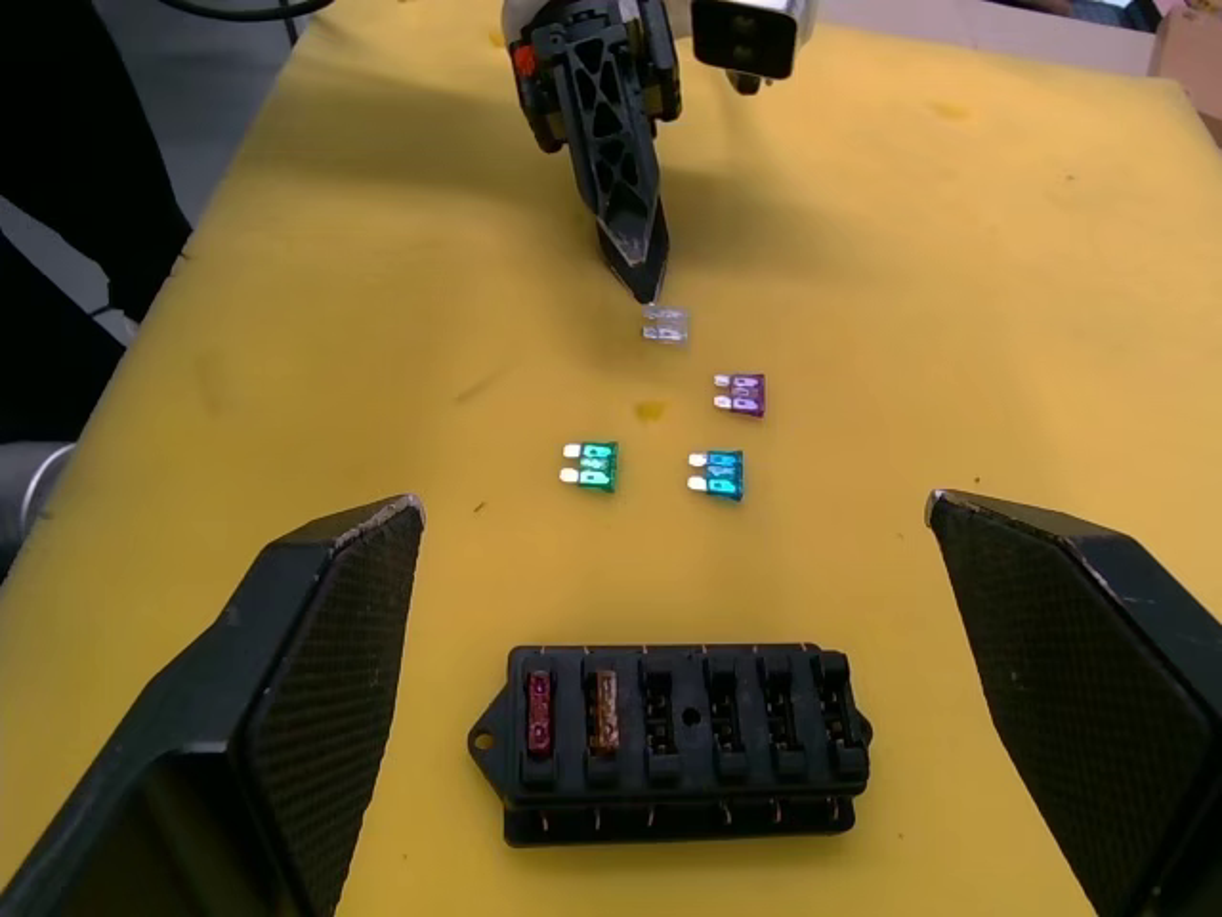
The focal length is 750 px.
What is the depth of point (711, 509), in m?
0.258
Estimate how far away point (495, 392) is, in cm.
26.7
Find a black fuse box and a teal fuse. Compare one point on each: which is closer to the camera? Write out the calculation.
Black fuse box: pixel (604, 744), depth ≈ 18.0 cm
Teal fuse: pixel (722, 476), depth ≈ 25.6 cm
Comparison: 18.0 < 25.6
Answer: black fuse box
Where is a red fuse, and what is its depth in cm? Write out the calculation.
Pixel: (537, 682)
Edge pixels: (539, 671), (539, 755)
Apparent span = 755 − 671 = 84 px
Real span ≈ 2.0 cm
Distance from the camera = focal length × real span / apparent span = 750 × 2.0 / 84 = 17.9 cm
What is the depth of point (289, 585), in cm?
6.9
